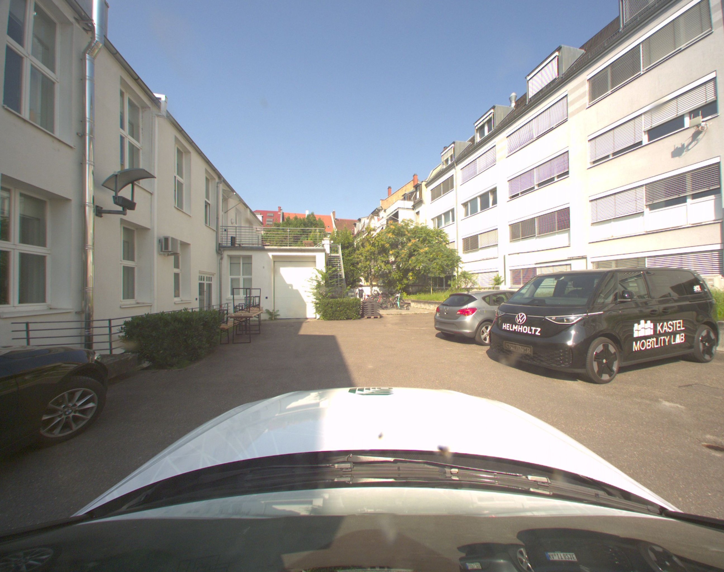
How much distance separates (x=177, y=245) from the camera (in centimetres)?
973

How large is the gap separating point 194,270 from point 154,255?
10.3 ft

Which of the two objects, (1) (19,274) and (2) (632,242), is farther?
(2) (632,242)

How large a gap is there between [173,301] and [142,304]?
1544mm

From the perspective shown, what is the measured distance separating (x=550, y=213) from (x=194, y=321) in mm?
18306

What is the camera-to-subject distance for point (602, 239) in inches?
517

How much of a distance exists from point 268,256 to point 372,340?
961 centimetres

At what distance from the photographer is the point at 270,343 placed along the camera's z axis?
7635 mm

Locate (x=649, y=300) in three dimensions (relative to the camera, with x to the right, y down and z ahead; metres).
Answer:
(5.14, 0.28, 4.94)

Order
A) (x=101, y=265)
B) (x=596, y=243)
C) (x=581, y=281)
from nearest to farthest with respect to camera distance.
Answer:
(x=581, y=281), (x=101, y=265), (x=596, y=243)

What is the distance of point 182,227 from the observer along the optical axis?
1091 cm

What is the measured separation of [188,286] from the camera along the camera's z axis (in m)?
11.5

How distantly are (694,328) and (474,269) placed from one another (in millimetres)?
17255

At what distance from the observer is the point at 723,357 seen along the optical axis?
5531 millimetres

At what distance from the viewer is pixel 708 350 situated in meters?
5.45

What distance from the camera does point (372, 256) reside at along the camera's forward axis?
76.3 ft

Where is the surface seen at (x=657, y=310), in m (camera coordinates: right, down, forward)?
(5.19, 0.46, 4.84)

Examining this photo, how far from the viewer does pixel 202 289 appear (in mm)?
13118

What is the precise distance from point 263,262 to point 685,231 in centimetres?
1866

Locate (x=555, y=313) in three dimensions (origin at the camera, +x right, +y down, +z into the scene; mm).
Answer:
(3221, 483, 4621)

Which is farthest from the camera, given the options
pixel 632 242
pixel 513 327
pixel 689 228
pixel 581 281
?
pixel 632 242

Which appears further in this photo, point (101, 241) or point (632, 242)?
point (632, 242)

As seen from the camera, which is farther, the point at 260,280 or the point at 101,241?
the point at 260,280
